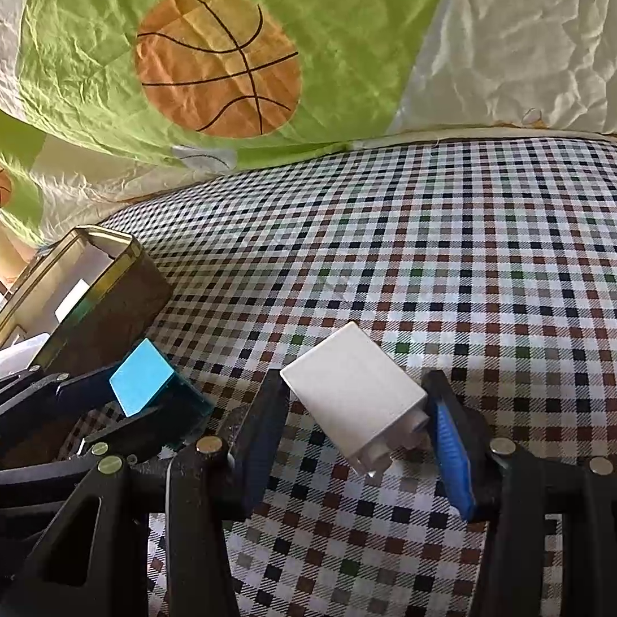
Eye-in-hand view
Which one is more in the foreground, the green basketball-print quilt at (350,13) or the blue block at (143,380)?
A) the blue block
B) the green basketball-print quilt
A
I'd like to know the width of the white block at (355,397).
A) 1.2 inches
B) 2.2 inches
A
Range to the white block at (355,397)?
A) 2.7 inches
B) 1.3 inches
C) 1.9 inches
D) 3.9 inches
D
